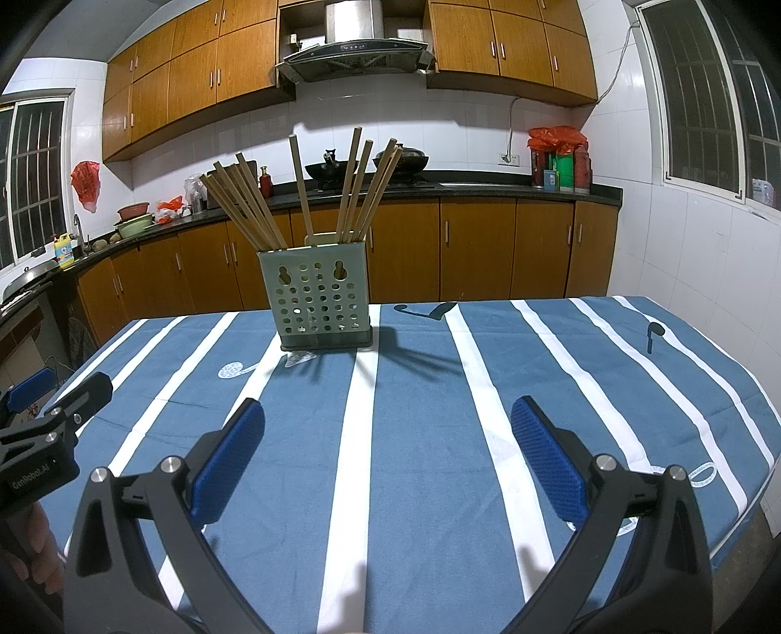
Prompt: From this photo, how wide is the grey-green perforated utensil holder?
A: 3in
B: 5in
Response: B

